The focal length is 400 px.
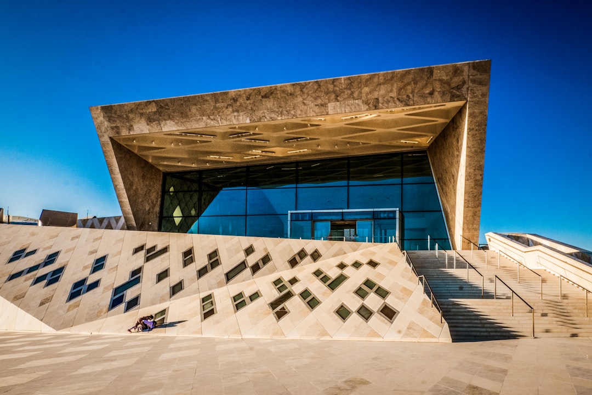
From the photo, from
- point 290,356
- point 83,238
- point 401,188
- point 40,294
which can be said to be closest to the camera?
point 290,356

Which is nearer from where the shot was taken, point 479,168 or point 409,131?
point 479,168

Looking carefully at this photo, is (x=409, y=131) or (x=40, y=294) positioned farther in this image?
(x=409, y=131)

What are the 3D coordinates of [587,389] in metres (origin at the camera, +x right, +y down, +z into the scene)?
(3.85, 2.53, 5.32)

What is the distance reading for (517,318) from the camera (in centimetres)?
1073

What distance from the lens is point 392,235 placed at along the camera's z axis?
22.8m

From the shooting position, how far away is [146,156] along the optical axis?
25.2m

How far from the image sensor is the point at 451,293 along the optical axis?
1282 cm

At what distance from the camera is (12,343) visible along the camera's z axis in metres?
11.2

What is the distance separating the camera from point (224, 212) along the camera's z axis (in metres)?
27.0

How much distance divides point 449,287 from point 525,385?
7.98 meters

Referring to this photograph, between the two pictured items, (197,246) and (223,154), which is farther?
(223,154)

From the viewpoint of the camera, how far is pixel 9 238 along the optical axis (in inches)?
768

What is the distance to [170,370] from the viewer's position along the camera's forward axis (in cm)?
707

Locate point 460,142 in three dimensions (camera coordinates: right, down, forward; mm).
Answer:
(7497, -2482, 18328)

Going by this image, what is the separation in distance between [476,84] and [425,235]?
9.68 metres

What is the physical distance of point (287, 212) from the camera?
25.5 m

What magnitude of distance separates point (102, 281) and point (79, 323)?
2282 mm

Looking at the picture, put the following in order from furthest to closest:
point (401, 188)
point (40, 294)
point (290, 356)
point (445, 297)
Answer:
1. point (401, 188)
2. point (40, 294)
3. point (445, 297)
4. point (290, 356)

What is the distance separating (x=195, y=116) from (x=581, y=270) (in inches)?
647

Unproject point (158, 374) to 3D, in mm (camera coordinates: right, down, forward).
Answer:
(-2258, 2915, 6621)

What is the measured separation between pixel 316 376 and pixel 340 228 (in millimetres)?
17926

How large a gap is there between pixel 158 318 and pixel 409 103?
1294 centimetres
